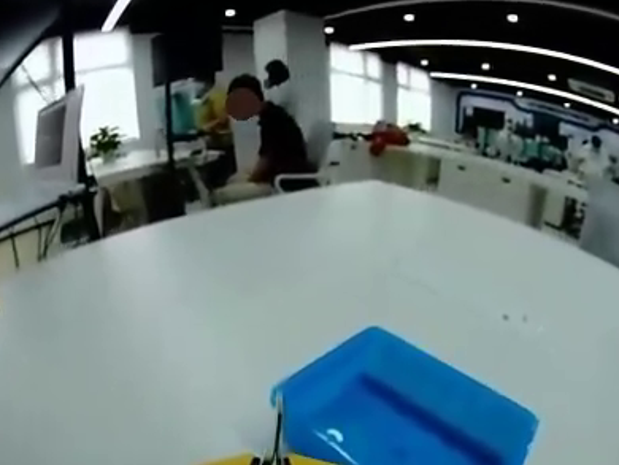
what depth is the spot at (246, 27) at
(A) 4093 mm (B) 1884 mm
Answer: (A)
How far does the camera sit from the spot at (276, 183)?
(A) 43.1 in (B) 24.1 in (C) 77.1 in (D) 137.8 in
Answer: (C)
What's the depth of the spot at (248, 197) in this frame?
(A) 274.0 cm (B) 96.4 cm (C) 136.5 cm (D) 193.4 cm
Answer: (D)
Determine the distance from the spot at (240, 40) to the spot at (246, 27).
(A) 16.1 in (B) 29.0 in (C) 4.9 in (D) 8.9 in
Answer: (D)
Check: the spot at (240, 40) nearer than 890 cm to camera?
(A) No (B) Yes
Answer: (B)
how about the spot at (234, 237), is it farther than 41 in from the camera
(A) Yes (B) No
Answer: (B)
